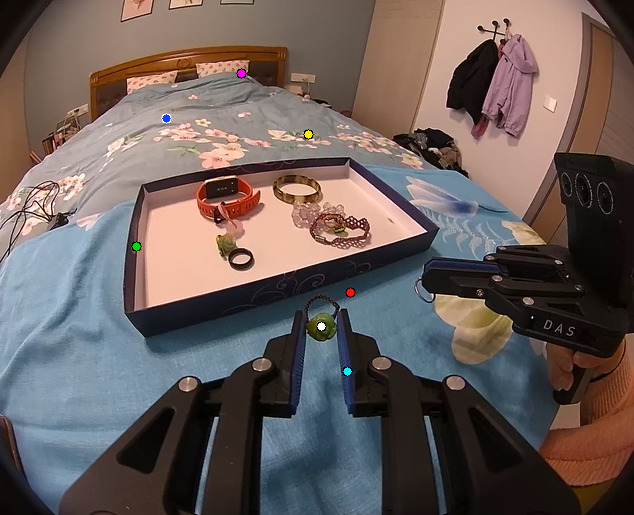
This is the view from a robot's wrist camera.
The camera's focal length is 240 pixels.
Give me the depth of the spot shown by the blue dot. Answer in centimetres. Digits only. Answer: 66.9
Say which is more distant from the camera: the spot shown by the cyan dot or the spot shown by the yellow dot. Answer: spot shown by the yellow dot
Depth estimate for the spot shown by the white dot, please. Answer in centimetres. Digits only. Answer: 12.1
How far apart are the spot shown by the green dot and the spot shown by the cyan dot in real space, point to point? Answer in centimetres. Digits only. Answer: 20.2
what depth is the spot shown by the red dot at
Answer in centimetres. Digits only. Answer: 20.4
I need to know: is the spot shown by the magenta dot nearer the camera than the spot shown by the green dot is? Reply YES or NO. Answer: NO
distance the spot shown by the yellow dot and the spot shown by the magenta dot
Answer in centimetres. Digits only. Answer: 131.0
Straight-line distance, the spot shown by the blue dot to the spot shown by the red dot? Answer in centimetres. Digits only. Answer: 92.8
